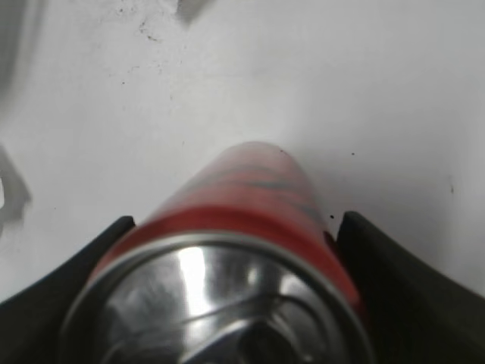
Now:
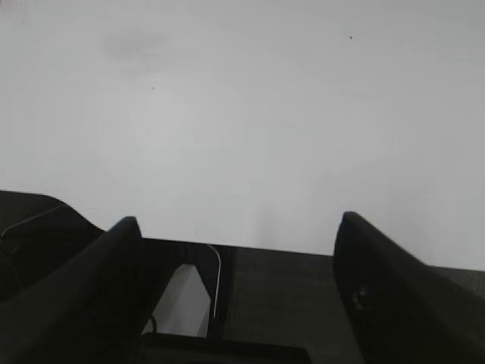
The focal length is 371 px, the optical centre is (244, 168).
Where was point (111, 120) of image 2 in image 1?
out of view
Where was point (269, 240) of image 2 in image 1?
out of view
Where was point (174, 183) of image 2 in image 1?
out of view
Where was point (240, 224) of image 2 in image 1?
out of view
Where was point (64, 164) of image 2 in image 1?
out of view
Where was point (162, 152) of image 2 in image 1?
out of view
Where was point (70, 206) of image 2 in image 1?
out of view
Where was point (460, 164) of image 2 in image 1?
out of view
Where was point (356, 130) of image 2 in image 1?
out of view
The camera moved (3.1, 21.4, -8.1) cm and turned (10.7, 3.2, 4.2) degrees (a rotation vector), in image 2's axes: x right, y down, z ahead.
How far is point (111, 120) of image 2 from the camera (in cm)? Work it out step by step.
In image 1: out of view, so can't triangulate
Depth by eye: about 27.7 cm
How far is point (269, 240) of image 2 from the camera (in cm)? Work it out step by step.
In image 1: out of view, so can't triangulate
Depth by eye: about 27.0 cm
